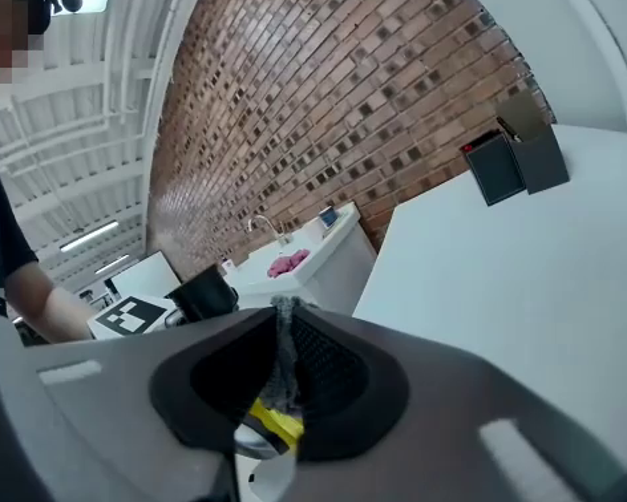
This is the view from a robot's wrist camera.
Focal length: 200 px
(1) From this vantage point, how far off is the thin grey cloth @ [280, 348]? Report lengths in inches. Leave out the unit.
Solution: 4.4
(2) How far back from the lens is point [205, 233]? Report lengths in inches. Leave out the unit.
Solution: 73.4
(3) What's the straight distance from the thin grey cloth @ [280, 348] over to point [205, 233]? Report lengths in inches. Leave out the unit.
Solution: 81.6
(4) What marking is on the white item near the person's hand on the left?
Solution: A black-and-white square marker pattern
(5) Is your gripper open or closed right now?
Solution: Closed, or nearly so
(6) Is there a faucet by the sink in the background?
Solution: Yes, there is a curved faucet by the sink.
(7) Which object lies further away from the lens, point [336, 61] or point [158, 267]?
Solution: point [158, 267]
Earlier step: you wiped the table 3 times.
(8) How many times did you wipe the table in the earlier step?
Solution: 3 times
